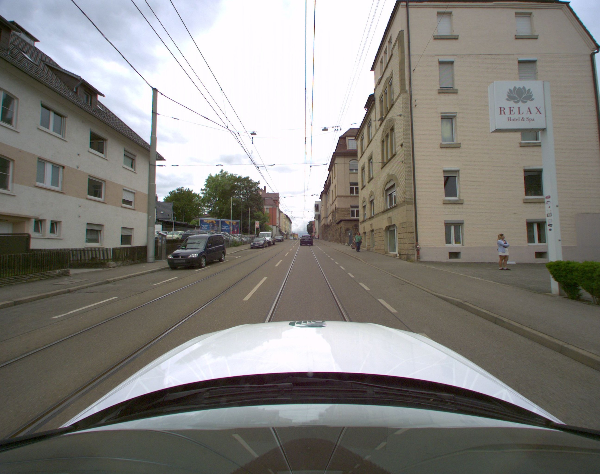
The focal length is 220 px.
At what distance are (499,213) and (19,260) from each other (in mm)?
21031

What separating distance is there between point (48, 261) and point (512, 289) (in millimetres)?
14784

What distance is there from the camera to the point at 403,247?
13.0 meters

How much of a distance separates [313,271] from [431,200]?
8252 mm

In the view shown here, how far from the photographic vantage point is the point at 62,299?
5903mm

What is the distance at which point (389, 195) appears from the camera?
16034 millimetres

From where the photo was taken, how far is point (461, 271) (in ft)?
29.7

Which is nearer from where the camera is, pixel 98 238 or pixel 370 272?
pixel 370 272

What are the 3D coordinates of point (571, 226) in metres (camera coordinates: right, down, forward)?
(15.08, -0.49, 12.66)

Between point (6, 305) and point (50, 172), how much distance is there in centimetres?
1028

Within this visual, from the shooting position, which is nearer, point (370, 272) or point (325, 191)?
point (370, 272)

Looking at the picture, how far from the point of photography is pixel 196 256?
10.9 metres

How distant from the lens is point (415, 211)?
12663 millimetres

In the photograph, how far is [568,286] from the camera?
5.06m

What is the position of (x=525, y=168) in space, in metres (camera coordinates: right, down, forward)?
(12.68, -3.77, 12.85)

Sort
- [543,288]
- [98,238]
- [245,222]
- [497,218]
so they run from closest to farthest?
[543,288], [497,218], [98,238], [245,222]

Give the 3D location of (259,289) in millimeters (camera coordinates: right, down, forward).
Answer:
(-1284, 1534, 6476)

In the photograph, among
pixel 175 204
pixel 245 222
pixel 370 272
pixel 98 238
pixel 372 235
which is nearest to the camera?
pixel 370 272

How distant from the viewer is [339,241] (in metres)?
36.5

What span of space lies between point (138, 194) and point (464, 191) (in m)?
22.9

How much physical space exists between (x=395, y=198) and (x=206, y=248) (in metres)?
11.6

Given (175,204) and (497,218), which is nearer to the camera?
(497,218)

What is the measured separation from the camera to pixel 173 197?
6298 centimetres
